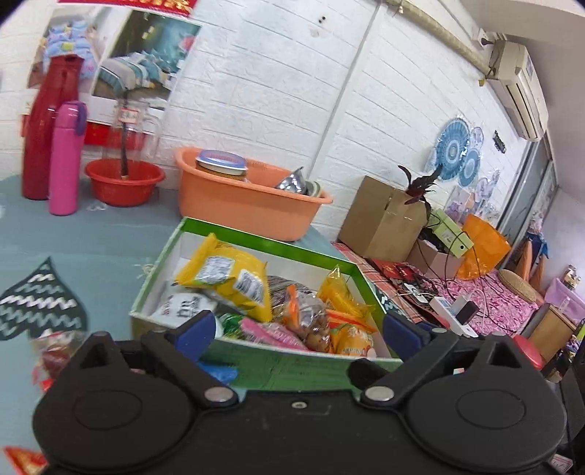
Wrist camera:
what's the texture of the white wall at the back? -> painted brick
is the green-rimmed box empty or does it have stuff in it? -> It's full of colorful packets.
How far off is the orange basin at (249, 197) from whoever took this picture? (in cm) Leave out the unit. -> 46.1
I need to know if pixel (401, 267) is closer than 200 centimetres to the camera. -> Yes.
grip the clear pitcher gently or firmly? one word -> gently
